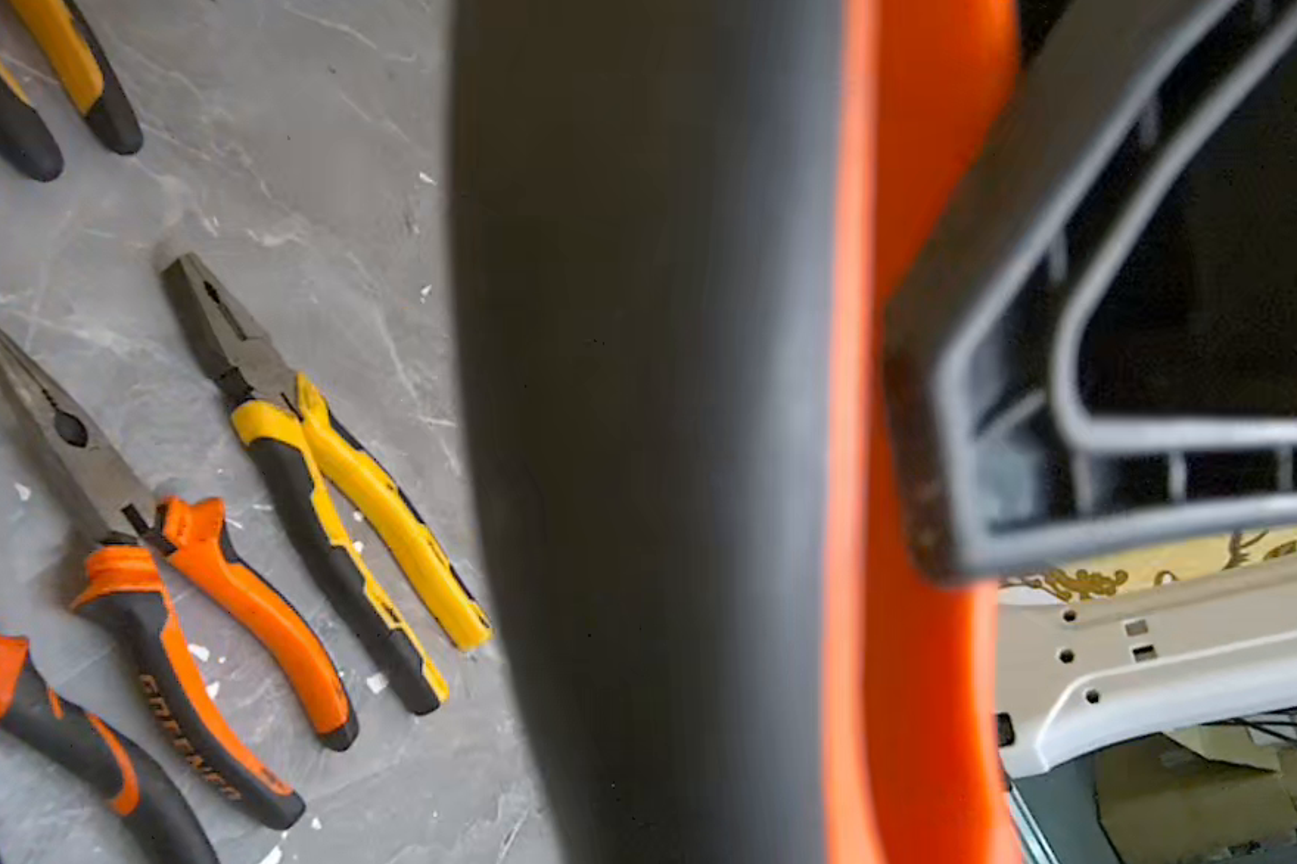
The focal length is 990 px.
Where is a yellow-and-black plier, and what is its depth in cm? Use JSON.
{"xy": [291, 432], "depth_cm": 35.4}
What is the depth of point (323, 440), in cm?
36.5
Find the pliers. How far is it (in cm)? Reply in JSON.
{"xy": [183, 530], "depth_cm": 30.5}
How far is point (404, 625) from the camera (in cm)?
36.7
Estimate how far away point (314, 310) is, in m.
0.407
